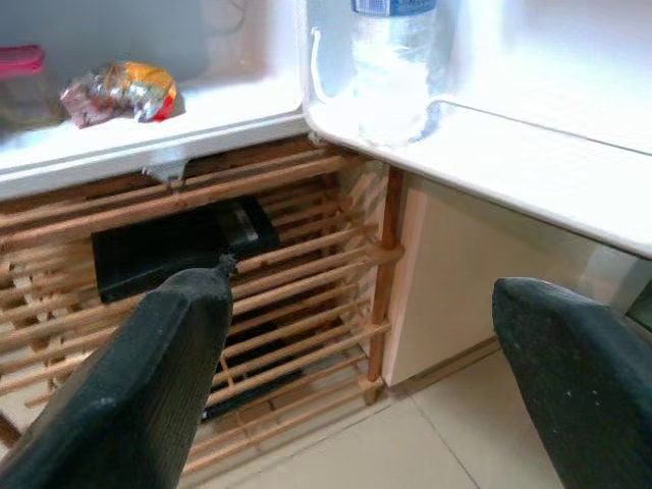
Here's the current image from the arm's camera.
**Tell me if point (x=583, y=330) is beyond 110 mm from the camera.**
No.

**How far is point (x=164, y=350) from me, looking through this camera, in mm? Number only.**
62

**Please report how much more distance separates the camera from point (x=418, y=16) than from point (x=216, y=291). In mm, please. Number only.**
231

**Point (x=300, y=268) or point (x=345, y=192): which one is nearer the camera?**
point (x=300, y=268)

